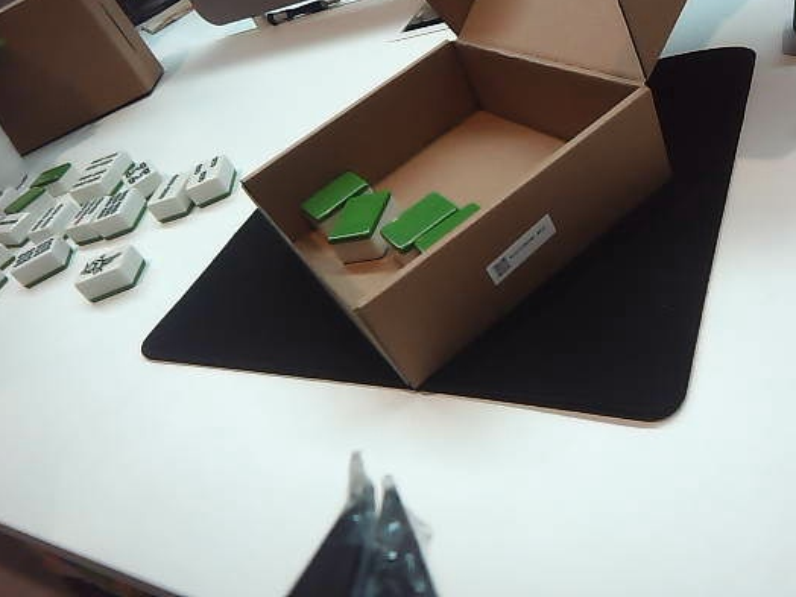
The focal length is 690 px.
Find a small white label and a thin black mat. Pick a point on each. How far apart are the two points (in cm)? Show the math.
Small white label: pixel (521, 249), depth ≈ 34.1 cm
Thin black mat: pixel (612, 309), depth ≈ 33.0 cm
Offset in the image plane ≈ 5.1 cm
Depth offset = 34.1 - 33.0 = 1.1 cm
Distance = √(offset in the image plane² + depth offset²) = √(5.1² + 1.1²) = 5.2 cm
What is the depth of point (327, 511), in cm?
31.2
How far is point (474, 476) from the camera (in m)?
0.294
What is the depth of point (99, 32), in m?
0.927
